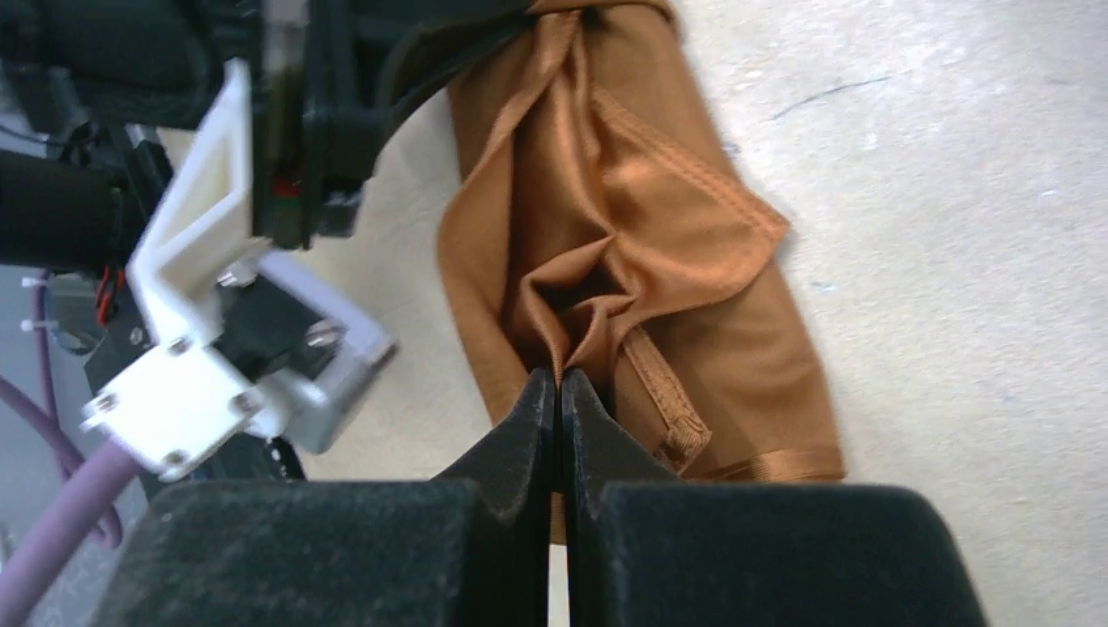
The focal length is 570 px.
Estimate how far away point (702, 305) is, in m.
0.181
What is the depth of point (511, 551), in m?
0.047
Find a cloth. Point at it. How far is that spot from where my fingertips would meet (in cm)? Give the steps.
Where the fingertips would meet: at (558, 381), depth ≈ 15.0 cm
Cloth: at (609, 238), depth ≈ 18.6 cm
Forward = object depth - fingertip depth = 18.6 - 15.0 = 3.6 cm
Right of the fingertips ≈ 1.6 cm
Down from the fingertips ≈ -4.3 cm
Straight-line distance = √(forward² + right² + down²) = √(3.6² + 1.6² + (-4.3)²) = 5.8 cm
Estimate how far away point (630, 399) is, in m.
0.177
